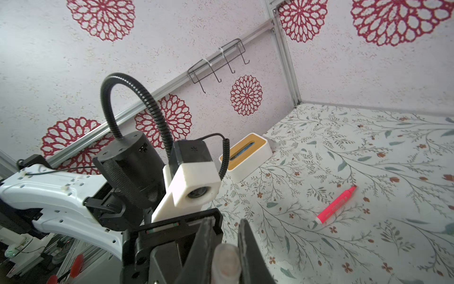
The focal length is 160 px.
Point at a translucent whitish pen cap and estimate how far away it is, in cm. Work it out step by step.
Location: (226, 264)
Edges: (212, 263), (240, 264)
Span in the image = √((240 - 212)² + (264 - 263)²) = 28 px
Actual span ≈ 1.1 cm
Distance = focal length × actual span / span in the image = 160 × 1.1 / 28 = 6.3 cm
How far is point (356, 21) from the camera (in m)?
0.470
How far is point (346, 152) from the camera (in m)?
0.451
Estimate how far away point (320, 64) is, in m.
0.634
